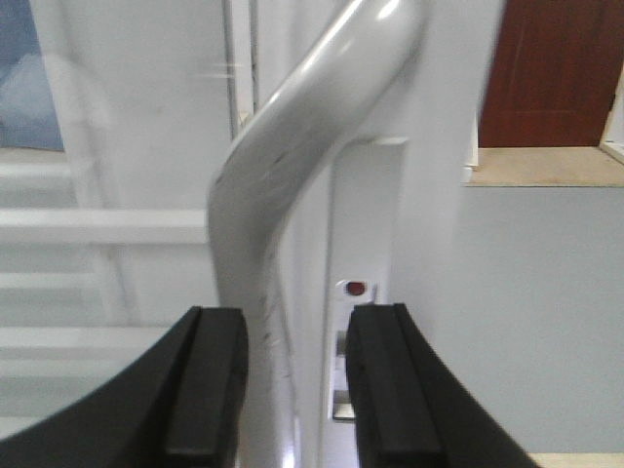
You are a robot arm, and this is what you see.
- Which one is more distant from the lens: the handle at (283,175) or the surface at (516,363)?
= surface at (516,363)
- How do the surface at (475,73) and the surface at (159,349) compare, which is closer to the camera?
= surface at (159,349)
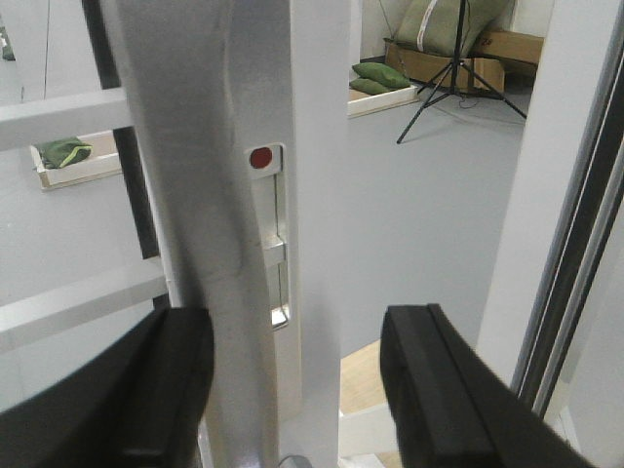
- Which one is more distant from the lens: the close handle at (187,145) or the surface at (439,230)?
= surface at (439,230)
- How do the surface at (415,377) and the surface at (384,245) compare, which is closer to the camera?
= surface at (415,377)
